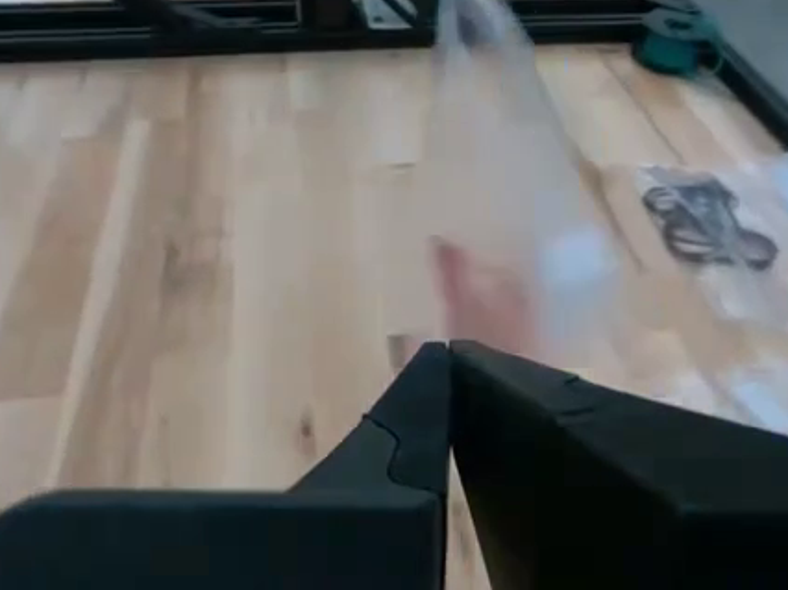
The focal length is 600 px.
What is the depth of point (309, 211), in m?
0.42
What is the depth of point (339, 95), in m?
0.52
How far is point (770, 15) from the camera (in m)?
2.28
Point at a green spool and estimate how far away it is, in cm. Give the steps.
Position in the image: (679, 36)
Edges: (647, 32), (702, 52)
Size in the image = sqrt((702 - 647)**2 + (52 - 32)**2) = 59 px
Actual size ~ 5.4 cm
Distance = focal length * actual size / size in the image = 600 * 5.4 / 59 = 54.9 cm
